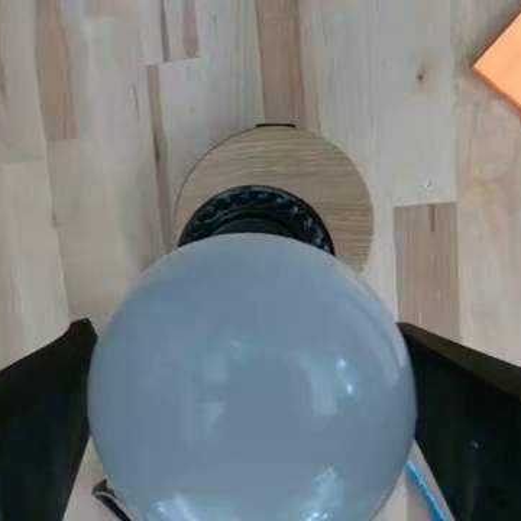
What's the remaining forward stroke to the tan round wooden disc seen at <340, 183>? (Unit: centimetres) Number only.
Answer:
21.9
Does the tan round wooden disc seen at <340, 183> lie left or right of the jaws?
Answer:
right
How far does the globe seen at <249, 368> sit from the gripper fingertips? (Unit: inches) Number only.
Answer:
1.2
